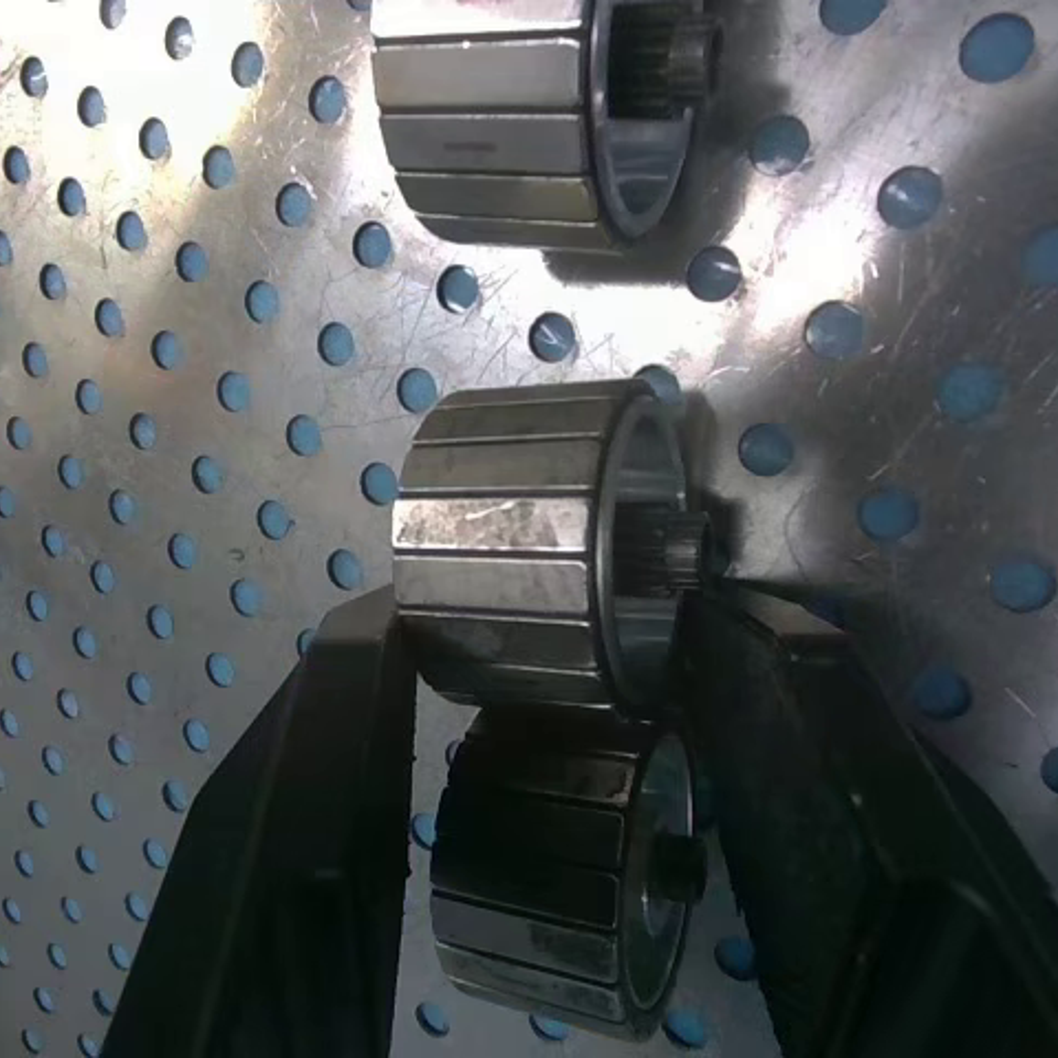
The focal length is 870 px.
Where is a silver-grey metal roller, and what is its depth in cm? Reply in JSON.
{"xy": [536, 115], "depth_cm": 8.4}
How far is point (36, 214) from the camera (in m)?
0.157
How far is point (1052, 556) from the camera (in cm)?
9.0
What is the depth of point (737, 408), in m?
0.102
